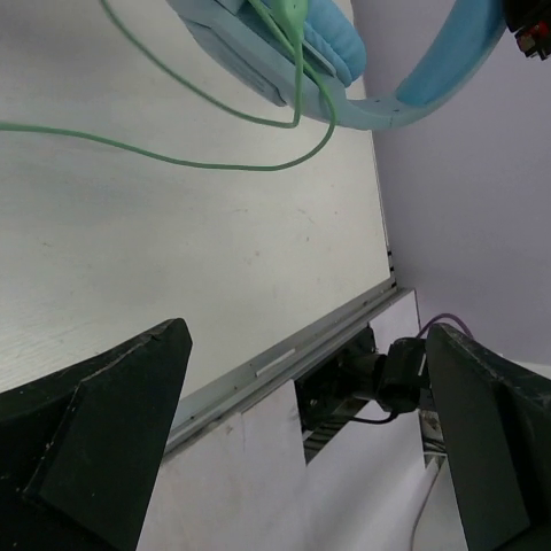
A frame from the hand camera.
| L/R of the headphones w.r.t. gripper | left |
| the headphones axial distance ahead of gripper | 14 centimeters |
